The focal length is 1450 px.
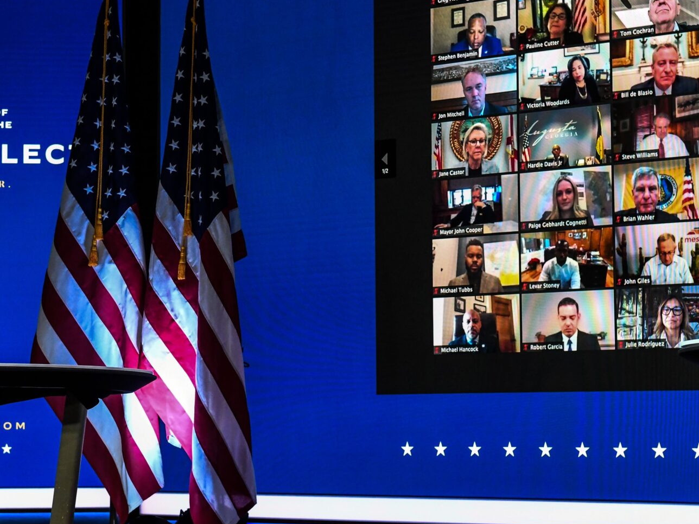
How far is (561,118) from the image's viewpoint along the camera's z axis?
580cm

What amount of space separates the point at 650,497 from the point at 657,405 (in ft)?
1.14

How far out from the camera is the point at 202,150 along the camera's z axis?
5.99m

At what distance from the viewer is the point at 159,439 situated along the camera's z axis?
6.21 meters

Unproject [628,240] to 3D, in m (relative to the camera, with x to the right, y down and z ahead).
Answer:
(1.06, -0.09, 5.65)

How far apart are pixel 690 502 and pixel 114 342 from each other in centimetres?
230

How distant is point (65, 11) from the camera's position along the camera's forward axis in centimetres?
698

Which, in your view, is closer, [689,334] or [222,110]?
[689,334]

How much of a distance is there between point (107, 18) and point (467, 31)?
1543 mm

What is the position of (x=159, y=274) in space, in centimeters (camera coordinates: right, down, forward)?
(-78, 5, 593)

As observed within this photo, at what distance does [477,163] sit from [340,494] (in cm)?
152

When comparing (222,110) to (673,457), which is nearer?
(673,457)

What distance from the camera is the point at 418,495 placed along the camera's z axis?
605 centimetres

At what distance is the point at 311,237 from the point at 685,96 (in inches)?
67.5

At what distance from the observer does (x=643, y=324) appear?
5607 millimetres

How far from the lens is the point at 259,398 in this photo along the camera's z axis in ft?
21.1

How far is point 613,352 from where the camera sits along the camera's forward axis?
5.67 metres

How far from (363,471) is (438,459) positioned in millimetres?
352

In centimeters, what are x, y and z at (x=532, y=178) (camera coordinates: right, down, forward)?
(72, -34, 585)

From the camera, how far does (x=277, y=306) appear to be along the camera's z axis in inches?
253
